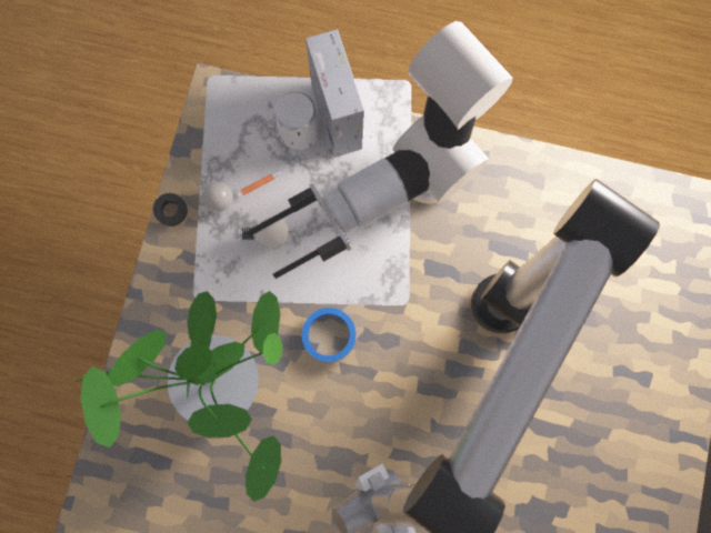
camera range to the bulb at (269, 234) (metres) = 1.2
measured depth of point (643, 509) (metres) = 1.2
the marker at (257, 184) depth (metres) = 1.3
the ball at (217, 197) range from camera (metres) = 1.2
